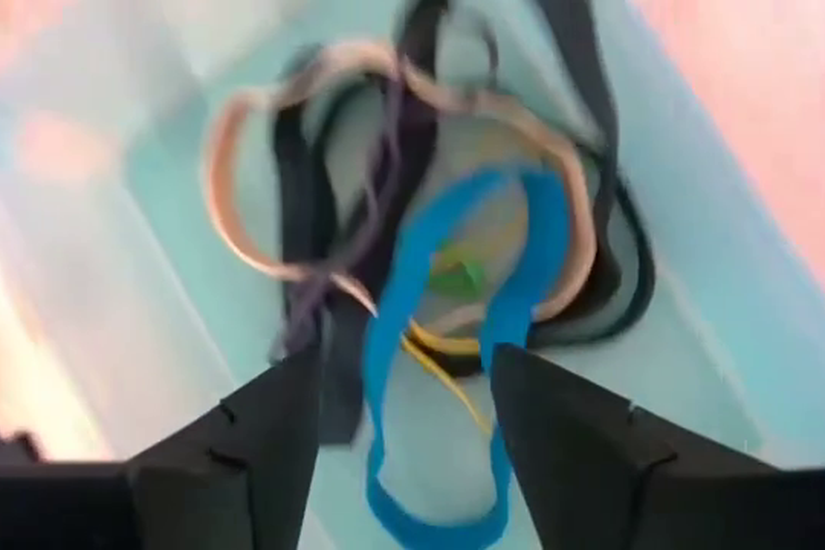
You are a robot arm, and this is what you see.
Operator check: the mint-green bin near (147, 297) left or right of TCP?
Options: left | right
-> left
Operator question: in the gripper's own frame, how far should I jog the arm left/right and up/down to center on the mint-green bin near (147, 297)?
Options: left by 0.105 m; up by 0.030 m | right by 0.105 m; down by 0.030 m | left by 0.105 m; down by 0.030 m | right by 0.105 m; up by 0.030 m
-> left by 0.105 m; down by 0.030 m
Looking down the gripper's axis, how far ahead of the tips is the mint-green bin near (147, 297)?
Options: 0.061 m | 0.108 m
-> 0.108 m
